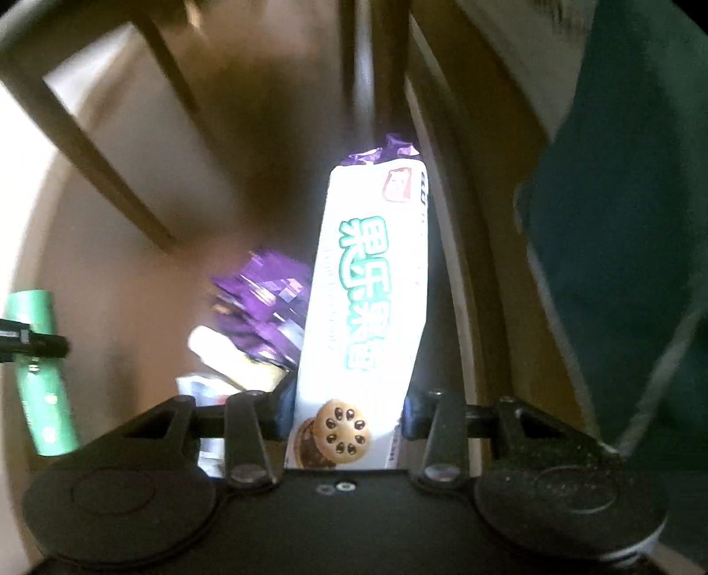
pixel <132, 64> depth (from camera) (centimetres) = 69
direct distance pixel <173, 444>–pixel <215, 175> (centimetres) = 56
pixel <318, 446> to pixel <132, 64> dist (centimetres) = 124
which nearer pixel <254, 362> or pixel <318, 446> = pixel <318, 446>
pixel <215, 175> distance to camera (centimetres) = 52
